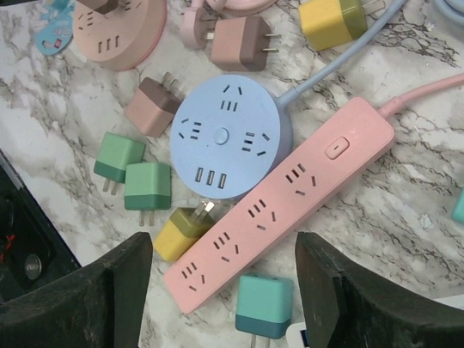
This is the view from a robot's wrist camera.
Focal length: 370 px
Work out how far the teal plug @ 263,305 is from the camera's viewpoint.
29.6 centimetres
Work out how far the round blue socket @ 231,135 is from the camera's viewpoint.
31.6 centimetres
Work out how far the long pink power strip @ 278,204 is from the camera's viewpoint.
29.4 centimetres
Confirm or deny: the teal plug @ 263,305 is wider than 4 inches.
No
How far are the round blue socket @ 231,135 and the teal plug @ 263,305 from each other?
14.2 centimetres
